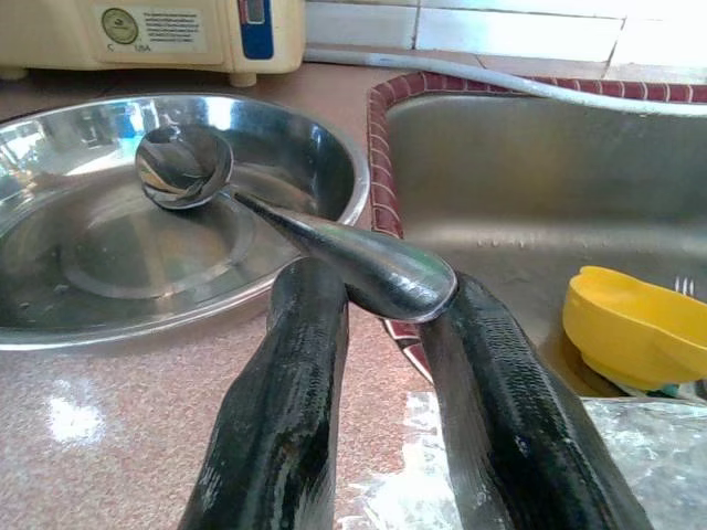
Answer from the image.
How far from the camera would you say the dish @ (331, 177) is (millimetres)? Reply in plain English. The dish @ (331, 177) is at a depth of 189 millimetres.
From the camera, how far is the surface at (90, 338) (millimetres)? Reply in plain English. The depth of the surface at (90, 338) is 106 millimetres.
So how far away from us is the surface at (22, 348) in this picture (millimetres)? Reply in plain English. From where the picture was taken, the surface at (22, 348) is about 104 millimetres away.
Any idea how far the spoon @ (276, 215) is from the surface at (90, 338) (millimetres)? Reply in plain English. The distance separating the spoon @ (276, 215) and the surface at (90, 338) is roughly 54 millimetres.
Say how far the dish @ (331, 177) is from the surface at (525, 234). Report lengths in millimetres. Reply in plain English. A straight line from the dish @ (331, 177) to the surface at (525, 234) would be 306 millimetres long.
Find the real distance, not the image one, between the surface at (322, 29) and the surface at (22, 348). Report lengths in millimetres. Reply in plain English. In the real scene, the surface at (322, 29) and the surface at (22, 348) are separated by 389 millimetres, point to point.
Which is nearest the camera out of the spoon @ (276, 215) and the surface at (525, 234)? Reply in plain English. Comparing the spoon @ (276, 215) with the surface at (525, 234), the nearer to the camera is the spoon @ (276, 215).
